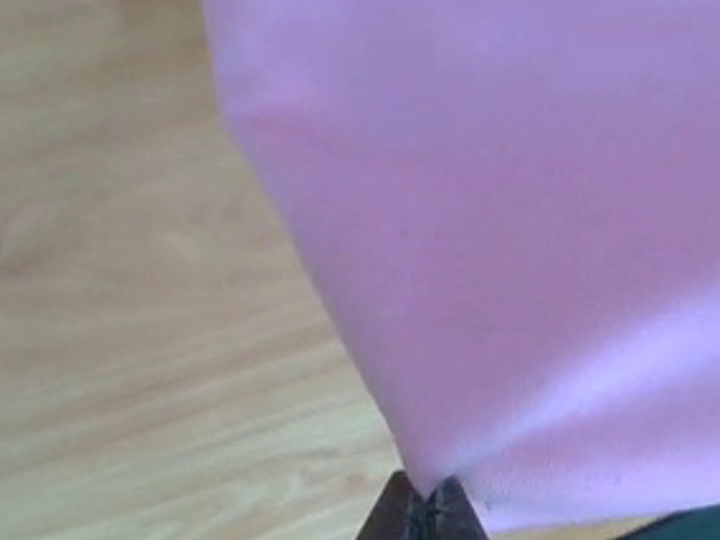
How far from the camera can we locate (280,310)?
0.26 meters

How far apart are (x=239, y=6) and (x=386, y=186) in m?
0.05

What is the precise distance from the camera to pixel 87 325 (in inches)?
9.52

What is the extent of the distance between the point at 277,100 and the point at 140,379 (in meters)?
0.09

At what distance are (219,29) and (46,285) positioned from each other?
7.7 centimetres

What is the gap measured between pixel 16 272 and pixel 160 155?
4.2 centimetres

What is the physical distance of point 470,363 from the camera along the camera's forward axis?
0.15 m

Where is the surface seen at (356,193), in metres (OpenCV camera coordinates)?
(0.000, -0.013, 0.177)

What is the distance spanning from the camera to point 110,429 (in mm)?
257

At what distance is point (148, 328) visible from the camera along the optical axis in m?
0.25

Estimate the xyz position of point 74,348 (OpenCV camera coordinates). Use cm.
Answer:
(-6.9, 1.9, 24.3)

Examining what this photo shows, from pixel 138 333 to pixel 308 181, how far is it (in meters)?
0.09

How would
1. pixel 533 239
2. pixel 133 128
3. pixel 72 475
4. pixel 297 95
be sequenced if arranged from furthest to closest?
1. pixel 72 475
2. pixel 133 128
3. pixel 297 95
4. pixel 533 239

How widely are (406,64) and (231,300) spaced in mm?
84

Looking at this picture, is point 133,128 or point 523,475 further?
point 133,128

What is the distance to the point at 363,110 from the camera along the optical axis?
7.58 inches

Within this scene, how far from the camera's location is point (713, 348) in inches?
6.40

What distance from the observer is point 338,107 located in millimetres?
192

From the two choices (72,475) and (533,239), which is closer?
(533,239)

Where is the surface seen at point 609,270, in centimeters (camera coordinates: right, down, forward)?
(4.2, 0.0, 16.6)

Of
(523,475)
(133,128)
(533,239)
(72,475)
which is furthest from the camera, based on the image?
(72,475)

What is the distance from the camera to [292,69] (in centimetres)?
19.5

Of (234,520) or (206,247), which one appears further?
(234,520)
